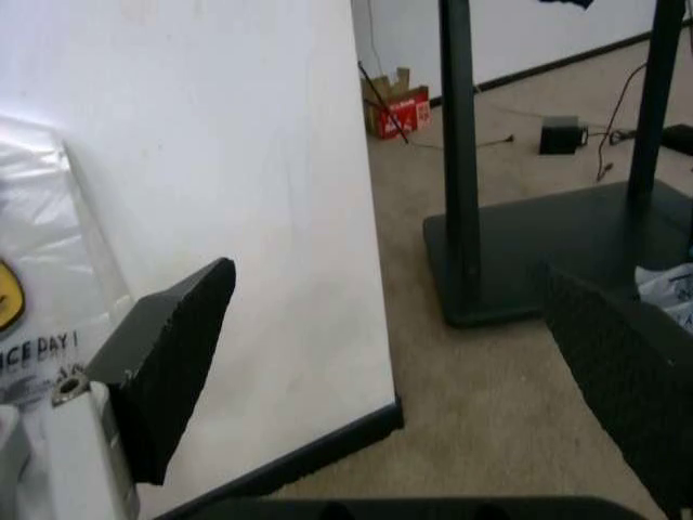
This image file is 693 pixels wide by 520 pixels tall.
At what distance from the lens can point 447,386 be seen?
75.7cm

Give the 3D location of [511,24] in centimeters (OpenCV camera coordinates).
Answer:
(118.4, -126.2, 246.0)

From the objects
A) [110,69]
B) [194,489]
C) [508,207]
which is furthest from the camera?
[508,207]

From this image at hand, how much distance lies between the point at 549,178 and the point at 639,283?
814 mm

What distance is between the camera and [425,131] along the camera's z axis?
215.9 centimetres

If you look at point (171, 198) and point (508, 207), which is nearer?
point (171, 198)

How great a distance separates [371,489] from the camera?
613 millimetres

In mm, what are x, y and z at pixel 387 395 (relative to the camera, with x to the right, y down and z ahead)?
(82, 190, 667)

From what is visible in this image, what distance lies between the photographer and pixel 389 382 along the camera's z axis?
65.9 cm

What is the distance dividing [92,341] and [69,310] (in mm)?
39

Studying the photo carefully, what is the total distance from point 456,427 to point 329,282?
345 millimetres

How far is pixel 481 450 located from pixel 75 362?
0.643 metres

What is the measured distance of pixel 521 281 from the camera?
2.862ft

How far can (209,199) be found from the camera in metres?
0.472

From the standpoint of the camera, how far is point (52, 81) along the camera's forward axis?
15.31 inches

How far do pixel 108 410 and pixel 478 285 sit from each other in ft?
2.984

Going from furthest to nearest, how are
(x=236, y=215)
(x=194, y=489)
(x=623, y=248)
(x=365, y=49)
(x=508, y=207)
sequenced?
(x=365, y=49) → (x=508, y=207) → (x=623, y=248) → (x=194, y=489) → (x=236, y=215)

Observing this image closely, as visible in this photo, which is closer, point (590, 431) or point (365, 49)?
point (590, 431)

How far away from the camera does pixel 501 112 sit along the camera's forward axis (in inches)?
86.90

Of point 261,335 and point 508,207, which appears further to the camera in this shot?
point 508,207

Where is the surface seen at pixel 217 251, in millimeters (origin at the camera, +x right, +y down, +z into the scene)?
(-179, -12, 494)

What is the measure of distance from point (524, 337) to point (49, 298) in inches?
34.65

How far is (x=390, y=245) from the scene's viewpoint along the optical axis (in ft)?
4.075
